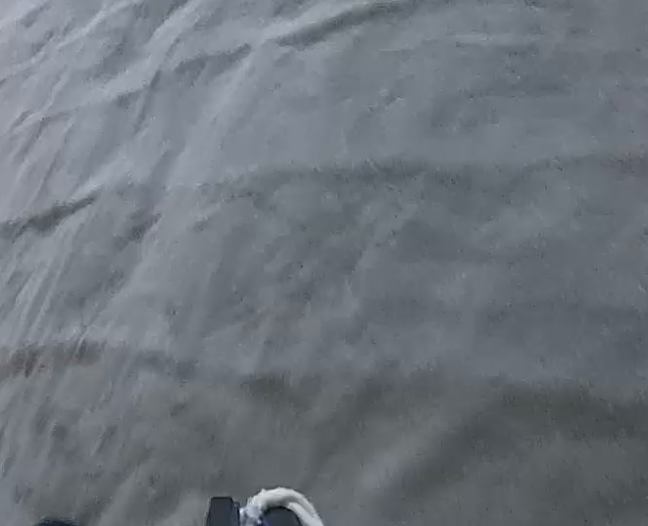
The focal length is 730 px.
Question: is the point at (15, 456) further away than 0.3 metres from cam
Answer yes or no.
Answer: no

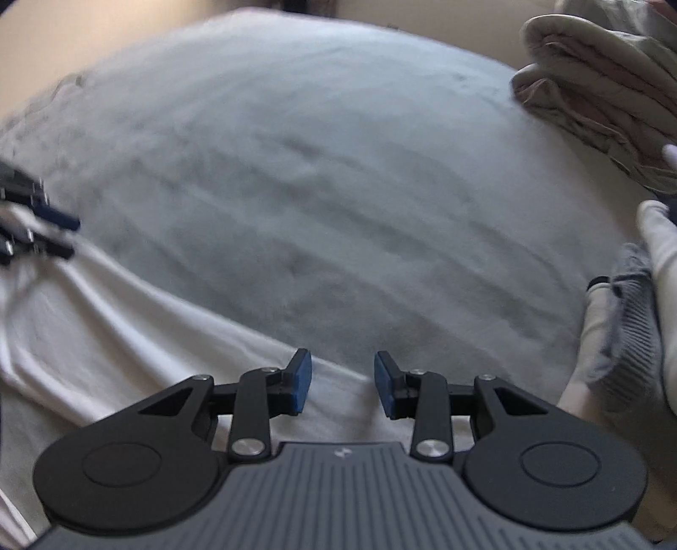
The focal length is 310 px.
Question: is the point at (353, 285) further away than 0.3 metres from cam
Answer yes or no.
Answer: no

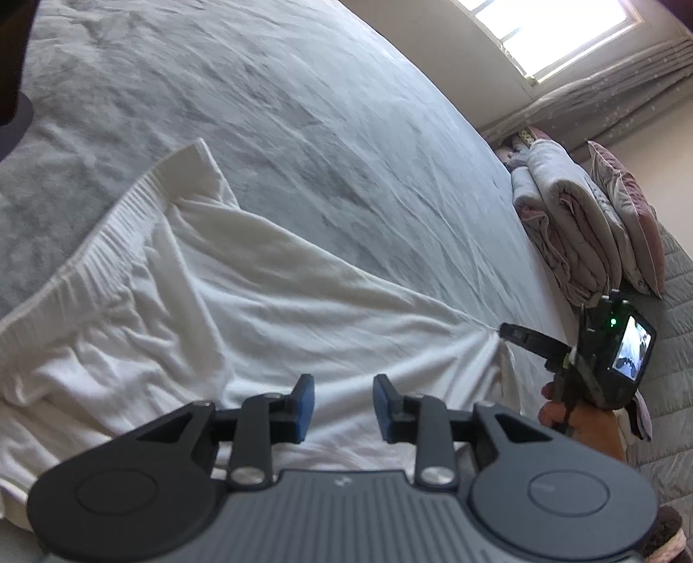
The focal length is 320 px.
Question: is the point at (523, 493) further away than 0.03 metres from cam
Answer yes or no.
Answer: yes

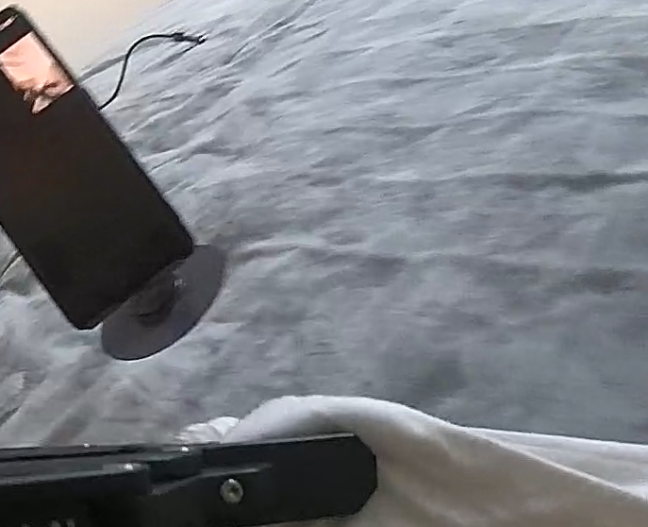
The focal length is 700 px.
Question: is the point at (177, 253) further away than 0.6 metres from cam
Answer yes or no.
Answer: no

